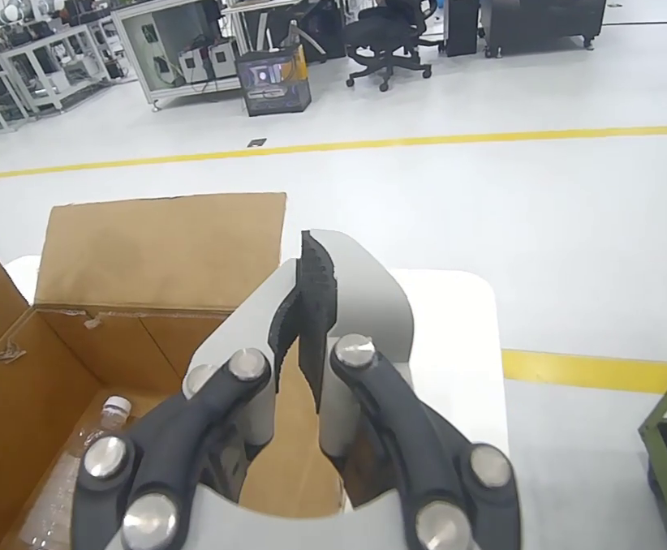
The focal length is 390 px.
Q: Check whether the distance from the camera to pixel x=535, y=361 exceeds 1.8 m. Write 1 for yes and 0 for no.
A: 0
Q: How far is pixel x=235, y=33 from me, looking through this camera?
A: 2.90 m
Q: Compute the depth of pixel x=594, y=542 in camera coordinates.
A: 0.83 m
